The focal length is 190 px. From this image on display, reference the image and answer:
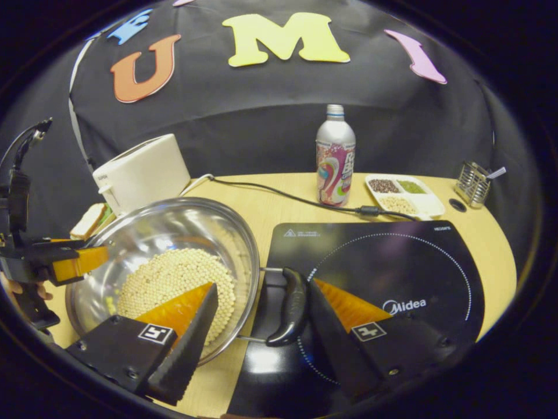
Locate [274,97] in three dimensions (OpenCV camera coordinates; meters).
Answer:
(-0.003, -0.365, 0.451)

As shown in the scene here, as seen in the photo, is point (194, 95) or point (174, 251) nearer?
point (174, 251)

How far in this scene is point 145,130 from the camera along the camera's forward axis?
488mm

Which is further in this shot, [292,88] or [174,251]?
[292,88]

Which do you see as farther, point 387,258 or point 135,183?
point 135,183

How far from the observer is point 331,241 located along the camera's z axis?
0.676 feet

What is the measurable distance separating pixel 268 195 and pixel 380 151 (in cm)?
41.3

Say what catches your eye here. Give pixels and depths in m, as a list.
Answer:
- induction cooktop (397, 273): 0.156 m

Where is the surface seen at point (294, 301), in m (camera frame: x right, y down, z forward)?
(0.013, 0.076, 0.123)

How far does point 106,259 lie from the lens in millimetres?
173

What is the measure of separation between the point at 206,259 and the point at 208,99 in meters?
0.525

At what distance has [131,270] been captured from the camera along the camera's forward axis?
189 mm

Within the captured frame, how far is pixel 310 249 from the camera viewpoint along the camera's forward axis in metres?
0.200

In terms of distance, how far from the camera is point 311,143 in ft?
1.749

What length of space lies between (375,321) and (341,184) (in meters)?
0.266

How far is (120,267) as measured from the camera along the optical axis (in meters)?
0.183

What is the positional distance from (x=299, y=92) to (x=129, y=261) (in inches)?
23.25

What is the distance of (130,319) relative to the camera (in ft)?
0.187
